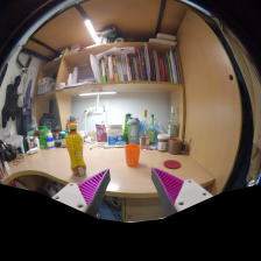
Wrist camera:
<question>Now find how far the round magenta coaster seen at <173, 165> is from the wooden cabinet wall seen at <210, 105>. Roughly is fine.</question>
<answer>0.35 metres</answer>
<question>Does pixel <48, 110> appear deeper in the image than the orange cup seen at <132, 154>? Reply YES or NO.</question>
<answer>YES</answer>
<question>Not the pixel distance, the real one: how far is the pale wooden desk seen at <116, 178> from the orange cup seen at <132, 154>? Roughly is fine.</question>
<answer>0.14 metres</answer>
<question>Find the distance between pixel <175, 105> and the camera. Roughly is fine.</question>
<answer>0.76 metres</answer>
